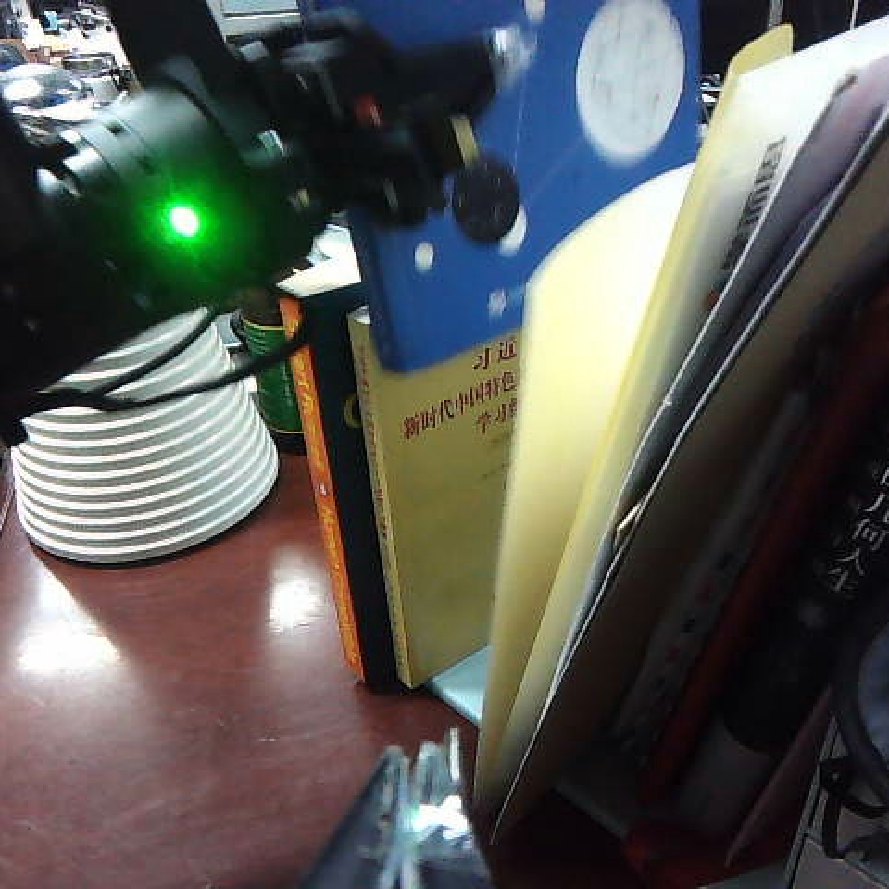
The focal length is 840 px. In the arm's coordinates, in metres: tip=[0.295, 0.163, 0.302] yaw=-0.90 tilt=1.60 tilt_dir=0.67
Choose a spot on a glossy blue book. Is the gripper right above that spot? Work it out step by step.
Glossy blue book: pixel (517, 167)
Where the gripper would land: below the image
Gap right in the image ~ 0.017 m
Gap up in the image ~ 0.262 m
Image right, in the arm's axes = (cos(yaw), sin(yaw)) = (cos(-0.90), sin(-0.90)) = (0.622, -0.783)
Image up, in the arm's axes = (-sin(yaw), cos(yaw)) = (0.783, 0.622)
Move = gap right * image right + gap up * image up = 0.017 * (0.622, -0.783) + 0.262 * (0.783, 0.622) = (0.216, 0.150) m
Target = tip + move = (0.295, 0.163) + (0.216, 0.150) = (0.511, 0.313) m
Length of the move = sqrt(0.216**2 + 0.150**2) = 0.263 m
Lined up (within 0.02 m)? 0.263 >= 0.02, so no
